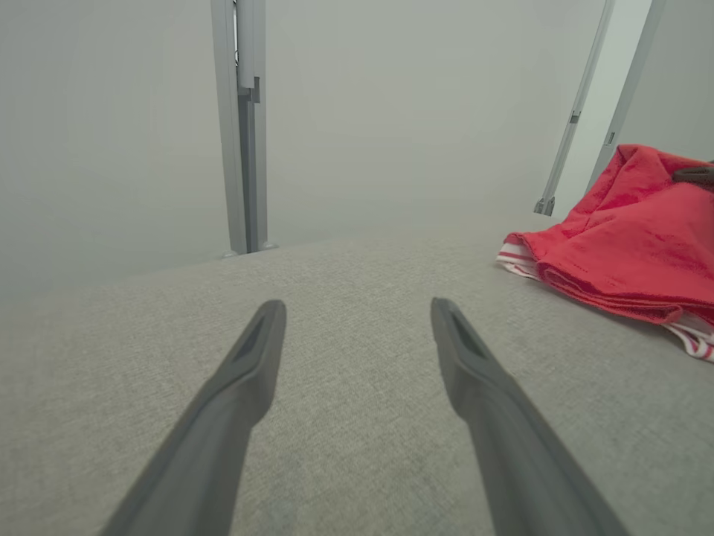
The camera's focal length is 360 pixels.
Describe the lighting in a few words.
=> Soft, even and fairly dim
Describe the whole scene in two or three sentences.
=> Two grey gripper fingers reach over a flat, speckled grey surface. On the right lies a folded or crumpled red cloth, with red-and-white striped fabric showing beneath it and a dark object partly visible on top at the photo's edge. Behind the surface are plain pale panels and metal uprights.
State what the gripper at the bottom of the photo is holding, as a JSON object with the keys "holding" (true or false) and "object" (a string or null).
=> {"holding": false, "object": null}
between pixel 627,169 and the grey post at pixel 244,126 which is further from camera
Use a full sentence.
=> Depth comparison of pixel 627,169 and the grey post at pixel 244,126: the farther is the grey post at pixel 244,126.
